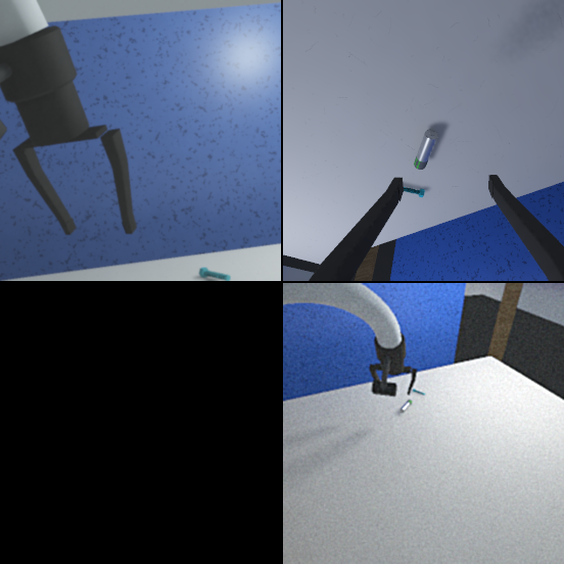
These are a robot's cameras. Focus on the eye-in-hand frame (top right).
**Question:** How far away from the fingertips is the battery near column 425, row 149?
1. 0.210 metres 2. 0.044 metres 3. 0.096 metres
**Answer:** 3

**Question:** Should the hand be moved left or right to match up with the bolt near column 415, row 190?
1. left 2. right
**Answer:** 1

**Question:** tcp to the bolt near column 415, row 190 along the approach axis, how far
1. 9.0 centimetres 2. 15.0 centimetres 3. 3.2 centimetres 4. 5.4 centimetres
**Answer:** 2

